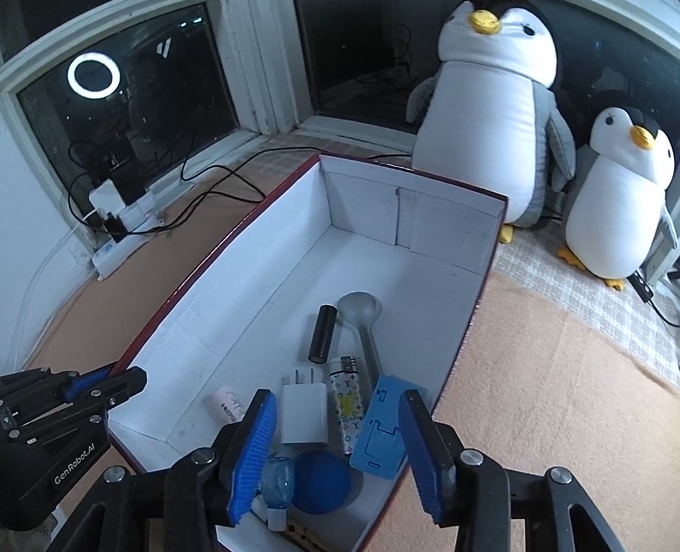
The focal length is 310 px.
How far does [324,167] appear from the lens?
31.8 centimetres

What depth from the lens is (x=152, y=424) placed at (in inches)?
8.14

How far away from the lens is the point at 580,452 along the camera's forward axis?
0.588ft

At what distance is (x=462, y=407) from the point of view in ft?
0.746

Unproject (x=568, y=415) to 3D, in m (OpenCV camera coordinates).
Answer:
(0.208, 0.117, 0.205)

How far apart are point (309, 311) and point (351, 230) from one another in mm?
119

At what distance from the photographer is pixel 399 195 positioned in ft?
0.986

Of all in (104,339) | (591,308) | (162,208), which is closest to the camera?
(591,308)

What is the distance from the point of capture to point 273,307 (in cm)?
31.1

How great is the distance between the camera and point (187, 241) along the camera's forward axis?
16.02 inches

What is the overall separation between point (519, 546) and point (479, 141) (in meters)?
0.382

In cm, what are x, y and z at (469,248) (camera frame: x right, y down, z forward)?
(13.1, -3.1, 29.7)

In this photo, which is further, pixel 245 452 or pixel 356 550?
pixel 356 550

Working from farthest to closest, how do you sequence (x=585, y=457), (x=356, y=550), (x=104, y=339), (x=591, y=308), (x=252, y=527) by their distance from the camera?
(x=104, y=339) > (x=591, y=308) > (x=585, y=457) > (x=252, y=527) > (x=356, y=550)

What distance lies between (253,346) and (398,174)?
21.3 cm

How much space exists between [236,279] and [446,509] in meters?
0.242

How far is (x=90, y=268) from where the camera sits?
0.391m

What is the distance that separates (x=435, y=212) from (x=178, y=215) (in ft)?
1.291

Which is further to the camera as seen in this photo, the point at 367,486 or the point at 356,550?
the point at 367,486

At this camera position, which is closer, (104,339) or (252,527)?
(252,527)

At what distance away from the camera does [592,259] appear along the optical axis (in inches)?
11.16

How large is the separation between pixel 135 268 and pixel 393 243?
0.362 meters

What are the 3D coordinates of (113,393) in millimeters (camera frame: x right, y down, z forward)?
(-142, 68, 147)
